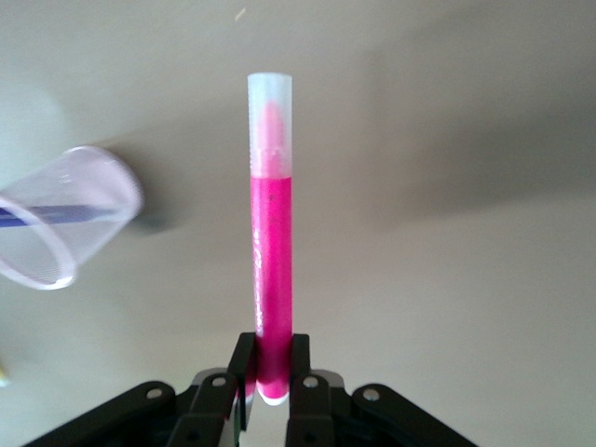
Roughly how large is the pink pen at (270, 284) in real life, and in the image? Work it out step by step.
Actual size ≈ 12.8 cm
Edges: (269, 73), (271, 404)
Apparent size = √((271 - 269)² + (404 - 73)²) = 331 px
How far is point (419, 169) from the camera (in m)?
0.251
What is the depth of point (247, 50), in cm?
23.2
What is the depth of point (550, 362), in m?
0.326
